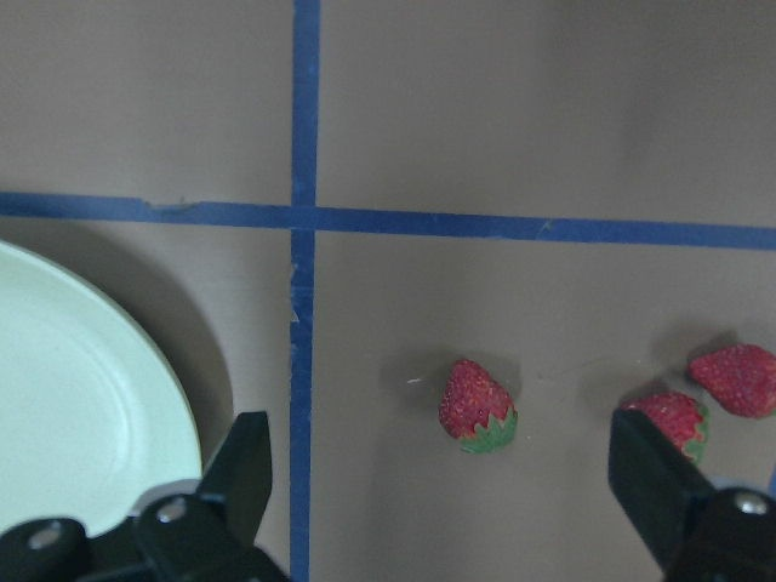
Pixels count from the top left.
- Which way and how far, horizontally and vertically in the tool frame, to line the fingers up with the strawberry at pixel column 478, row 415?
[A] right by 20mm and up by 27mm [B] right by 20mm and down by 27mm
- [B] right by 20mm and down by 27mm
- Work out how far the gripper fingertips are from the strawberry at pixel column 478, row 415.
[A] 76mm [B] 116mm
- [A] 76mm
